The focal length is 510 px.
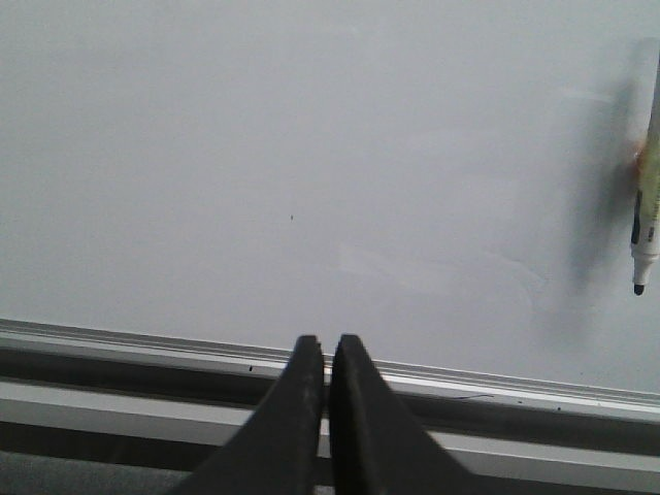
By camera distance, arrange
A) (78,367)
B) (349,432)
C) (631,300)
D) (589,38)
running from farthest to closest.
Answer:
(78,367) → (631,300) → (589,38) → (349,432)

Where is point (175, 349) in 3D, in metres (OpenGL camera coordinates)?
(-0.091, -0.072, -0.301)

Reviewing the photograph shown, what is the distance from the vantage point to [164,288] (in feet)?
0.94

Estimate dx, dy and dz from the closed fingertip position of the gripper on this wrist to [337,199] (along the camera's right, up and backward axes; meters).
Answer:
(0.004, 0.048, -0.154)

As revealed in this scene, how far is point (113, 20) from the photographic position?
24.1 cm

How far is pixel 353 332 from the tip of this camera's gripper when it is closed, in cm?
18.4

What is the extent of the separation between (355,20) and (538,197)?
0.13m

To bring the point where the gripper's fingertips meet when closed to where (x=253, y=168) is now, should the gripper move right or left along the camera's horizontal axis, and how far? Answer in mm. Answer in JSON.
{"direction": "left", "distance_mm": 40}

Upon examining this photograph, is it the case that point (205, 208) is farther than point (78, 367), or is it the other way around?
point (78, 367)

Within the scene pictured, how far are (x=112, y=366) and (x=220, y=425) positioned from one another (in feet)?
0.24

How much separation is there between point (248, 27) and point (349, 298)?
0.499 feet

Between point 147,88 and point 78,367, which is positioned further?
point 78,367

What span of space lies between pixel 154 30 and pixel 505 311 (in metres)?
0.24

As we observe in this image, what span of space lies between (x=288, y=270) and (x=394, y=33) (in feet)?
0.44

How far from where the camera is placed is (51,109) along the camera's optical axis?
0.834 ft

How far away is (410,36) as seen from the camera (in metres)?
0.24

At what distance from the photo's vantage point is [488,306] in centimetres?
29.1

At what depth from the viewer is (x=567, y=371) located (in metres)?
0.31

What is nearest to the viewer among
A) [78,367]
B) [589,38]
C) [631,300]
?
[589,38]

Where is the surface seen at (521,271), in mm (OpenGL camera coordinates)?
(106, -25, -284)

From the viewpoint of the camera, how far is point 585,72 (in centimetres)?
24.9

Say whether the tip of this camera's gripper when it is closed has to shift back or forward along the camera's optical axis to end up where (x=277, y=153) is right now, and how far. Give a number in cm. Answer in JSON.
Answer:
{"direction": "forward", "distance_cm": 14.5}

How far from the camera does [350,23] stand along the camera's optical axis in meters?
0.24

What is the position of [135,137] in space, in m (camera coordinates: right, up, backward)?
(-0.099, 0.045, -0.259)

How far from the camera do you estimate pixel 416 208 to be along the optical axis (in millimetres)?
272

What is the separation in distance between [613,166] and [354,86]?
0.14 meters

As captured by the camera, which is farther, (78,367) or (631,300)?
(78,367)
